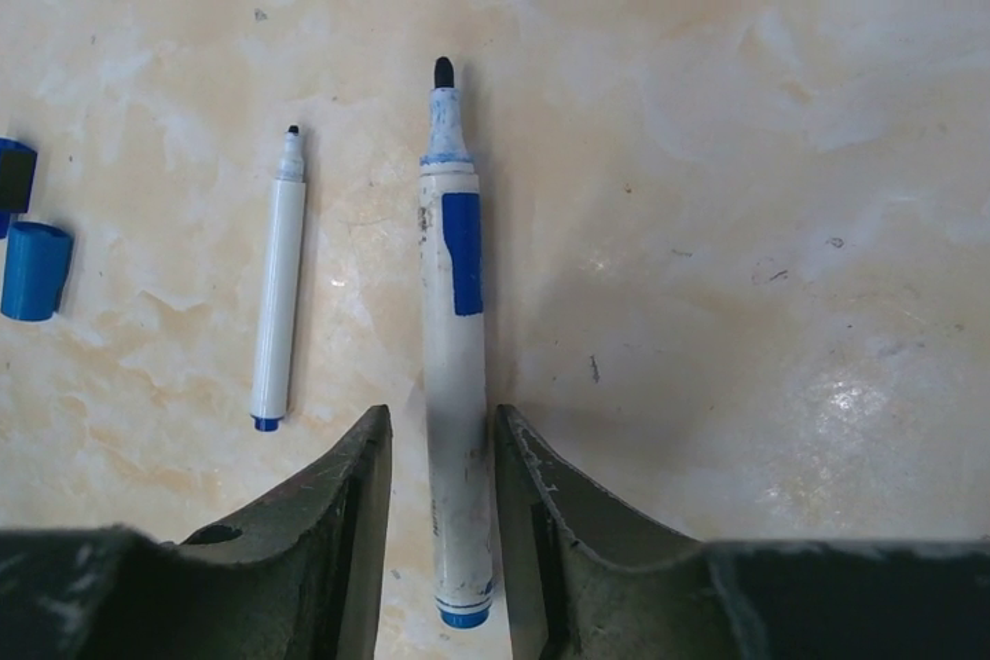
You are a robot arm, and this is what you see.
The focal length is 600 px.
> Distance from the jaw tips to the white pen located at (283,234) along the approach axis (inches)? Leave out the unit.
1.7
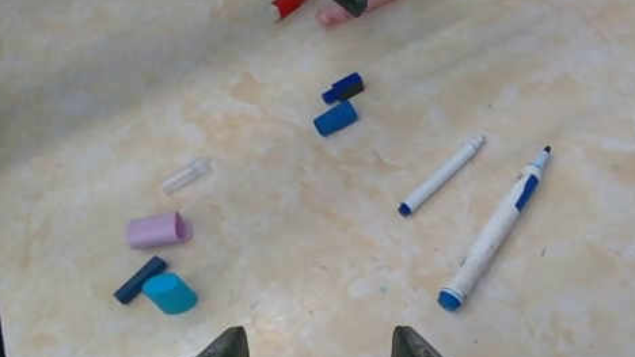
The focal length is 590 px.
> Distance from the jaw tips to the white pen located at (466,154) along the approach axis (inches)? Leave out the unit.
9.6
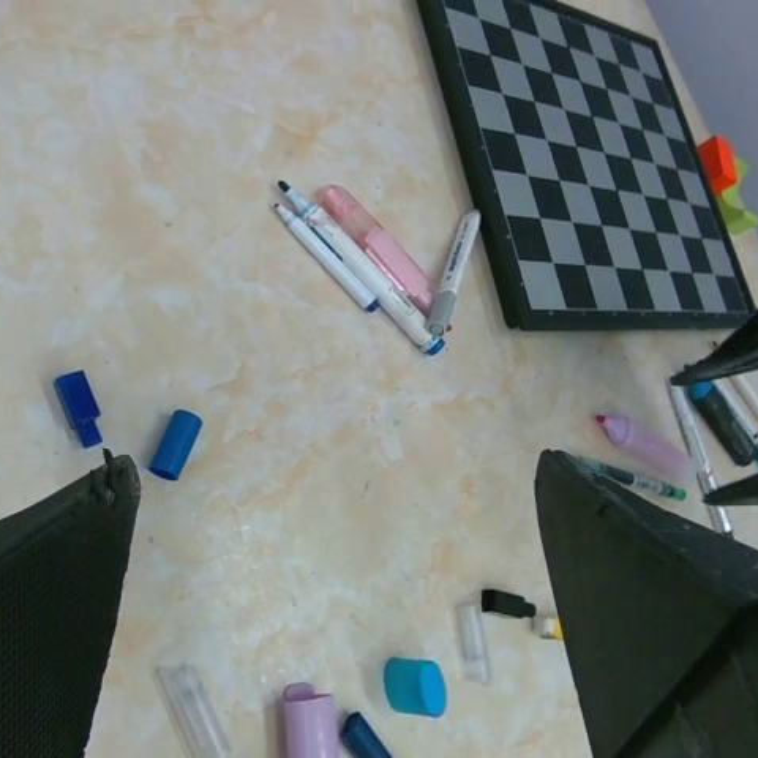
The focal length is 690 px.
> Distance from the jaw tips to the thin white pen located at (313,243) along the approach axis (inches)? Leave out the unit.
9.3
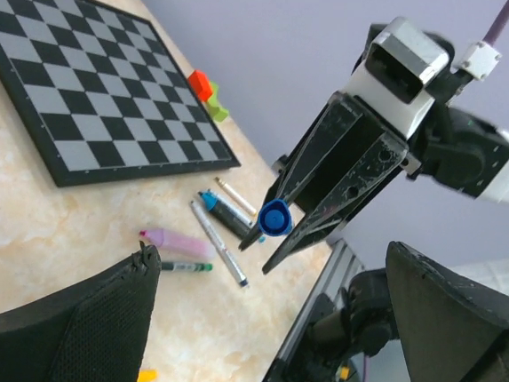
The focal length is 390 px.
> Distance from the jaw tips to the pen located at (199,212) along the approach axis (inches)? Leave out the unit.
9.3
